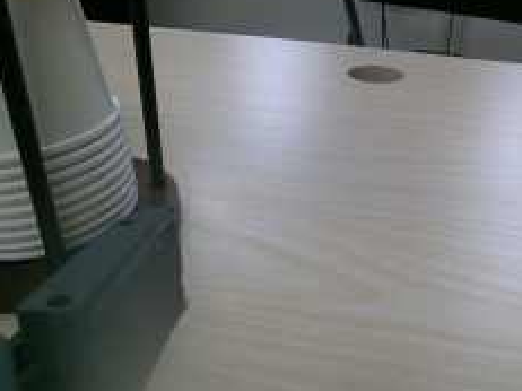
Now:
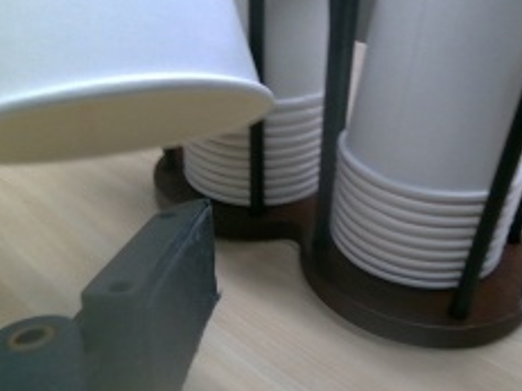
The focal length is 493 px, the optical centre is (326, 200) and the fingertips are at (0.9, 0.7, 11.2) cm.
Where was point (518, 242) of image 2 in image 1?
[163, 184]
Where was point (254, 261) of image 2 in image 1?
out of view
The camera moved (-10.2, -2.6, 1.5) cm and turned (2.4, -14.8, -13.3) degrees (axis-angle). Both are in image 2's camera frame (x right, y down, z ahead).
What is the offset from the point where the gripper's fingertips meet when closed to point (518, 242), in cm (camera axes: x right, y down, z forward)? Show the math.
Match in image 1: (163, 184)
Lens distortion: small
With the camera's turn undone = (163, 184) rotated by (-2.4, 14.8, 13.3) degrees = (300, 184)
Parallax in x = 300 − 518 = -218 px
Pixels from centre = 300 − 326 = -26 px
Depth = (focal length × move right − pixels from centre × move ahead) / parallax = (493 × (-10.2) − (-26) × 1.5) / (-218) = (-5028.6 − (-39)) / (-218) = -4989.6 / (-218) = 22.9 cm
Right of the camera = (x − centre x) × depth / focal length = (518 − 326) × 22.9 / 493 = 8.9 cm
Down from the camera = (y − centre y) × depth / focal length = (242 − 200) × 22.9 / 493 = 2.0 cm
From the fingertips = (right, down, depth) − fingertips = (8.9, 2.0, 22.9) − (0.9, 0.7, 11.2) = (8.0, 1.3, 11.7) cm
Between the fingers? no
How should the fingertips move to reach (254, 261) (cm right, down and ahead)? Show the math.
Match in image 1: out of view, so can't triangulate
Estimated depth ≈ 21.9 cm
Right of the camera = (x − centre x) × depth / focal length = (254 − 326) × 21.9 / 493 = -3.2 cm
Down from the camera = (y − centre y) × depth / focal length = (261 − 200) × 21.9 / 493 = 2.7 cm
From the fingertips = (right, down, depth) − fingertips = (-3.2, 2.7, 21.9) − (0.9, 0.7, 11.2) = (-4.1, 2.0, 10.7) cm
Between the fingers? no
